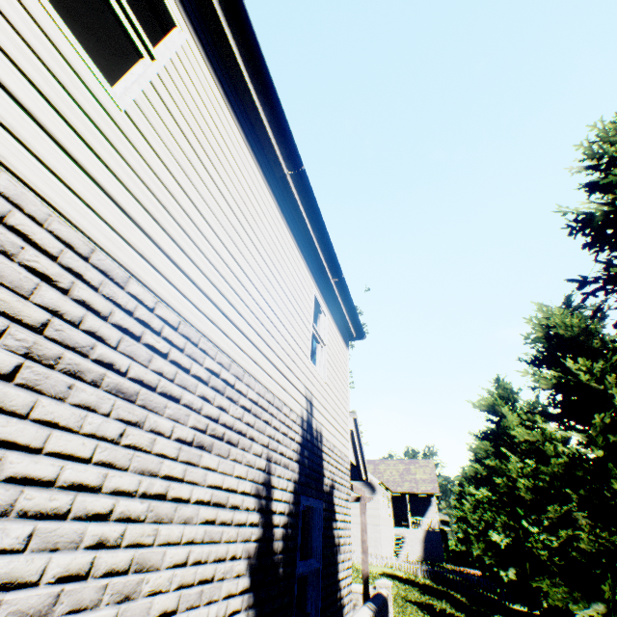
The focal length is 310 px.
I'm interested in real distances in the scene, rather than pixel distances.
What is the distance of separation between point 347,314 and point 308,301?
2593 millimetres

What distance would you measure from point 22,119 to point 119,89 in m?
0.89

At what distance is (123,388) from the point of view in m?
1.82

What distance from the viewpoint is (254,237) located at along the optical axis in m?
3.84

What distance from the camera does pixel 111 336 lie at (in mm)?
1794

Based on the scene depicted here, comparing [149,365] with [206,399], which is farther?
[206,399]

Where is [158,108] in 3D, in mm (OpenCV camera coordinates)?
(-1196, -1596, 2461)

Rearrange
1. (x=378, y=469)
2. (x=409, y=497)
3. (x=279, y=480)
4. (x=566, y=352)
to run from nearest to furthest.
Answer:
(x=279, y=480) → (x=566, y=352) → (x=409, y=497) → (x=378, y=469)

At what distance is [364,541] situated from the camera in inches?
335

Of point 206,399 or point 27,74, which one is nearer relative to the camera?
point 27,74

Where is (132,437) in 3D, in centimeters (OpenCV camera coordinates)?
(-105, 77, 183)

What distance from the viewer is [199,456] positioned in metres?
2.35

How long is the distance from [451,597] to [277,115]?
85.5 feet

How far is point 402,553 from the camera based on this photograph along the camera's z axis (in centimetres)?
3319

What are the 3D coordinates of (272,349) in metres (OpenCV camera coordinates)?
(-0.45, 0.51, 3.86)

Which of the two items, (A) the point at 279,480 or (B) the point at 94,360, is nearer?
(B) the point at 94,360

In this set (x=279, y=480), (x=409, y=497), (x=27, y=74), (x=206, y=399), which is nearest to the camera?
(x=27, y=74)

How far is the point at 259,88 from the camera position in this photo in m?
3.90

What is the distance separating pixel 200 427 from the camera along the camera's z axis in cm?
240

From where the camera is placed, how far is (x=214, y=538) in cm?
239

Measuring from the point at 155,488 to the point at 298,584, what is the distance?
374 centimetres

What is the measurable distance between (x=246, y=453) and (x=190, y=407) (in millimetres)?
960

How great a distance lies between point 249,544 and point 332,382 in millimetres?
3804
